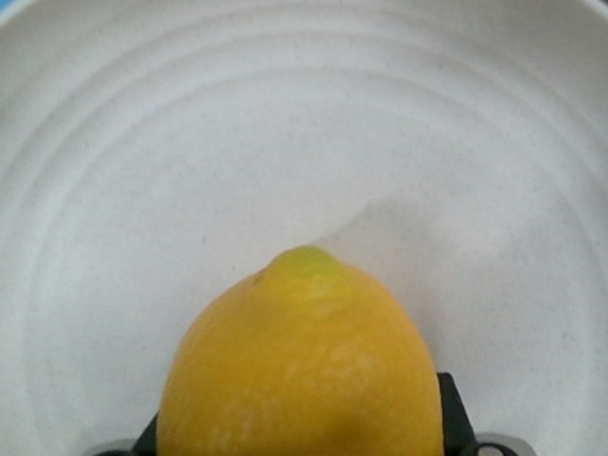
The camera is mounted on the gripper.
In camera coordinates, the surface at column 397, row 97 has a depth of 14.2 cm.
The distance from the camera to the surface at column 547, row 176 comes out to 14.2 cm.
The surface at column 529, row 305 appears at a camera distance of 15.0 cm.
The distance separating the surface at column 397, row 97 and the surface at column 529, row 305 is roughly 6.3 cm.
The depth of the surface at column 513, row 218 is 14.6 cm.
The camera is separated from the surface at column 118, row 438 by 16.6 cm.
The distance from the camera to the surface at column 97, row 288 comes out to 16.0 cm.
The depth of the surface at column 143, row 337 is 16.2 cm.
